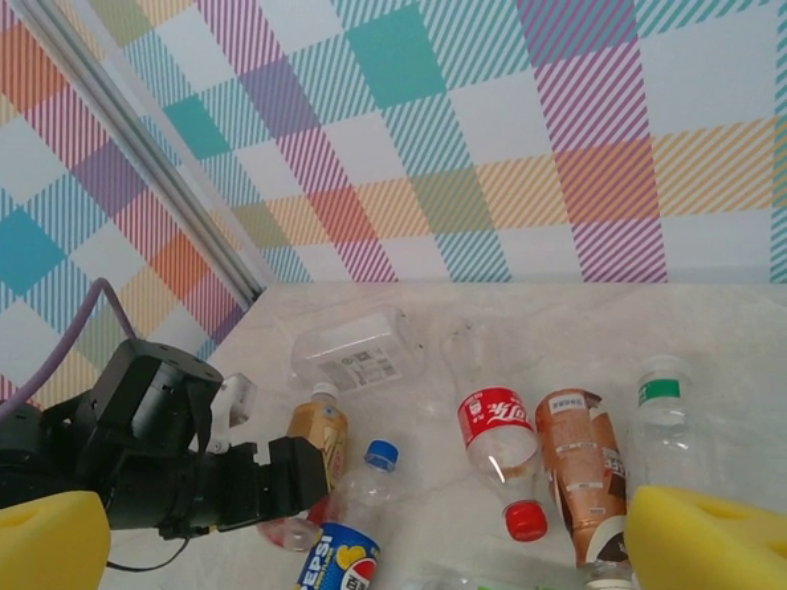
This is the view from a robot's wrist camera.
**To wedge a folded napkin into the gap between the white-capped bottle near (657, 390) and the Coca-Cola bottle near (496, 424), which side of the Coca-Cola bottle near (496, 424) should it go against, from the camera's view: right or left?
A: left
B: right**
B

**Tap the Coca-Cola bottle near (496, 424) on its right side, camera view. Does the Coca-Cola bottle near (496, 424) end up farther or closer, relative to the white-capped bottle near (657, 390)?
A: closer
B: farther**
B

